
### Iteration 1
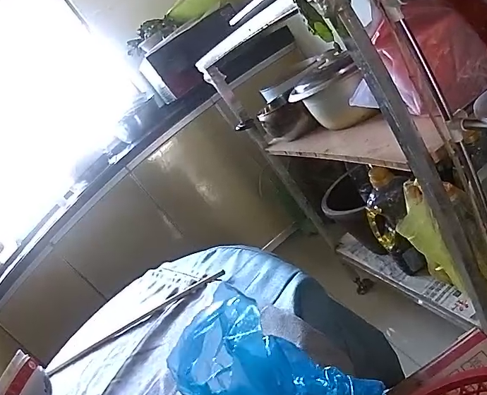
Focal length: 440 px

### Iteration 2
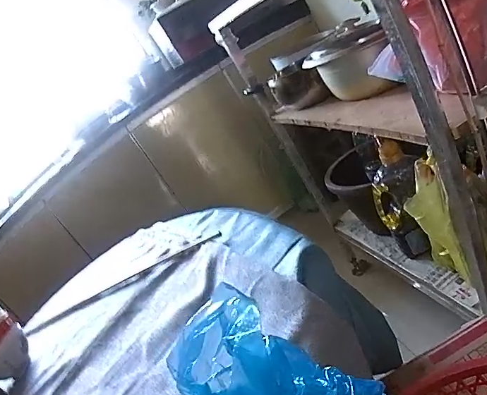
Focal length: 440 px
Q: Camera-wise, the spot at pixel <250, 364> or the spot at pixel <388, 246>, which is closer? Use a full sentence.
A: Of the spot at pixel <250, 364> and the spot at pixel <388, 246>, nearest the camera position is the spot at pixel <250, 364>.
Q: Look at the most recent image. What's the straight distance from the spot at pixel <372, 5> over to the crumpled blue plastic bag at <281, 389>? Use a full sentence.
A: Measured in 3D, the distance from the spot at pixel <372, 5> to the crumpled blue plastic bag at <281, 389> is 1.7 ft.
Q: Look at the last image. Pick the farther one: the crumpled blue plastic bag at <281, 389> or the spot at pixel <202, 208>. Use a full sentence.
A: Of the crumpled blue plastic bag at <281, 389> and the spot at pixel <202, 208>, the one sitting further away is the spot at pixel <202, 208>.
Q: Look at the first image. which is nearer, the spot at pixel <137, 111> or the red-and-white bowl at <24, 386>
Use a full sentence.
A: Comparing the spot at pixel <137, 111> with the red-and-white bowl at <24, 386>, the nearer to the camera is the red-and-white bowl at <24, 386>.
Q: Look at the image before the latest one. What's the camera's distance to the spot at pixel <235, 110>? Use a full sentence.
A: Judging by eye, the spot at pixel <235, 110> is 3.8 ft from the camera.
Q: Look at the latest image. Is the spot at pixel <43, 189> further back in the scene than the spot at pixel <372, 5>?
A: Yes
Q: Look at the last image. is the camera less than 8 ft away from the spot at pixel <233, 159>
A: Yes
